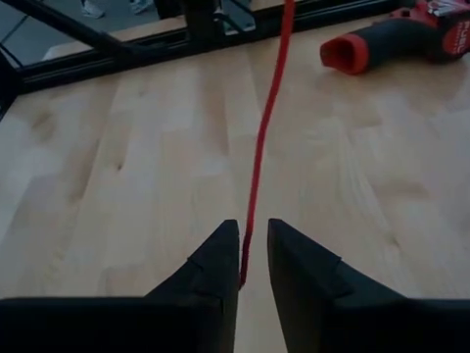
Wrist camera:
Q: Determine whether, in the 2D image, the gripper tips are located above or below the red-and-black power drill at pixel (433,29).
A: The gripper tips appear below the red-and-black power drill at pixel (433,29) in the 2D image.
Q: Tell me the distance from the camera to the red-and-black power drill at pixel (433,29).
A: Looks like 36.3cm.
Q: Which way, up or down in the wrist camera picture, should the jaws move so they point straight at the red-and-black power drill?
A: The answer is up.
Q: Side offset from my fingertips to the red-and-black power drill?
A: It comes to 23.2cm to the right.
